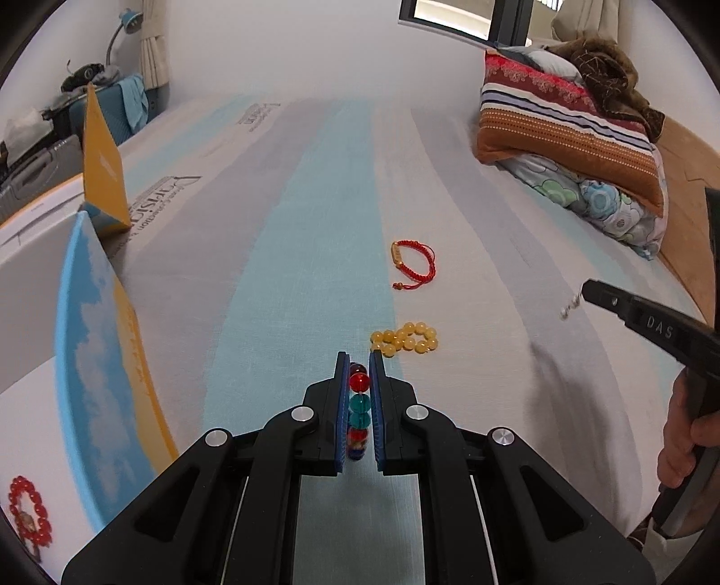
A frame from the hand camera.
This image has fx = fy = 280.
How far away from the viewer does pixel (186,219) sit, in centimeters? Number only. 32.1
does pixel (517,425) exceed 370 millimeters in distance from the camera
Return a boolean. False
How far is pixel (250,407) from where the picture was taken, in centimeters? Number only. 17.5
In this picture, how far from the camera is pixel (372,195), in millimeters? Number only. 425
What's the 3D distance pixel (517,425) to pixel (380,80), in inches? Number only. 45.6
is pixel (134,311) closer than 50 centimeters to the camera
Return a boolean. True
